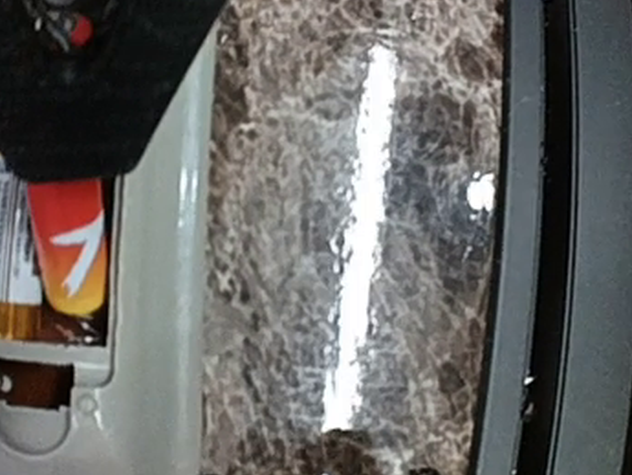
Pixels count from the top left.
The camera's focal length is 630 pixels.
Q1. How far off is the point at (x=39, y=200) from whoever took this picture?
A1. 7.8cm or so.

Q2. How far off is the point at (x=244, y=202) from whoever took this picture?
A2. 11.2cm or so.

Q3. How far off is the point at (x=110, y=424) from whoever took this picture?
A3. 8.4cm or so.

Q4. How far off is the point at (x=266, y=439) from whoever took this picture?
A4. 10.8cm or so.

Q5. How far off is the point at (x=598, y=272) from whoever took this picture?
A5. 12.8cm or so.

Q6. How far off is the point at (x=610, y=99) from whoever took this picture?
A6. 13.5cm or so.

